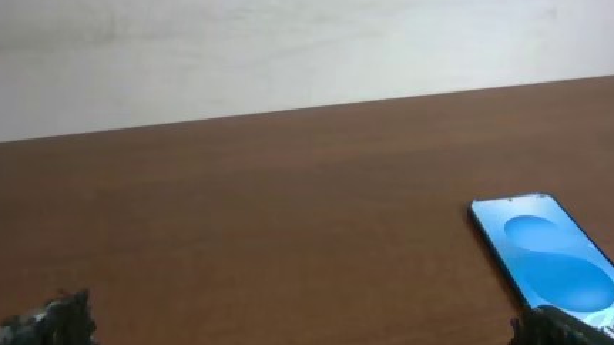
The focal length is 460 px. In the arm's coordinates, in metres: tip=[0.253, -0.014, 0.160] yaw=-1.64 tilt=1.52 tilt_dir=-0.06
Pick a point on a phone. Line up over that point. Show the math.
Phone: at (562, 273)
Spot straight below the gripper: below the picture
Gap right in the picture ≈ 0.164 m
Gap up in the picture ≈ 0.182 m
Picture right, in the arm's axes = (cos(yaw), sin(yaw)) = (cos(-1.64), sin(-1.64)) = (-0.069, -0.998)
Picture up, in the arm's axes = (-sin(yaw), cos(yaw)) = (0.998, -0.069)
Move = gap right × picture right + gap up × picture up = 0.164 × (-0.069, -0.998) + 0.182 × (0.998, -0.069) = (0.170, -0.176) m
Target = tip + move = (0.253, -0.014) + (0.170, -0.176) = (0.423, -0.190) m
Length of the move = √(0.170² + (-0.176)²) = 0.245 m
Lined up before the move (within 0.02 m)? 0.245 ≥ 0.02, so no
